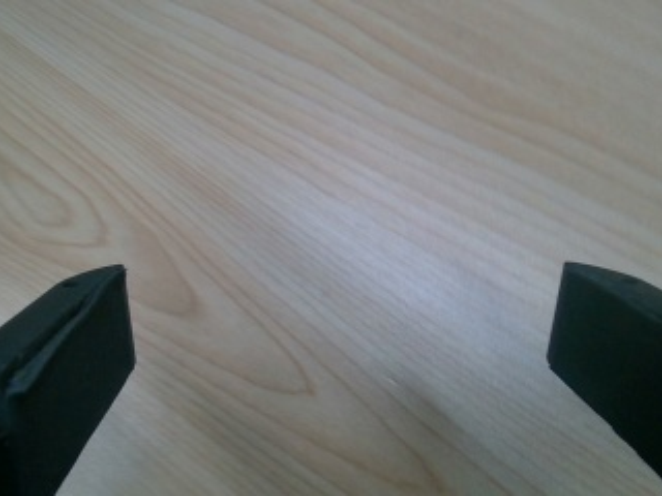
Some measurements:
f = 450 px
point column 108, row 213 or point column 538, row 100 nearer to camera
point column 108, row 213
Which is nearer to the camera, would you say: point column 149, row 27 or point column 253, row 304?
point column 253, row 304
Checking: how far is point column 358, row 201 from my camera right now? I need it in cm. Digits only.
14.7
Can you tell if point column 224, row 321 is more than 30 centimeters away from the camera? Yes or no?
No
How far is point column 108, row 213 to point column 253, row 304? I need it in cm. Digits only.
5.4
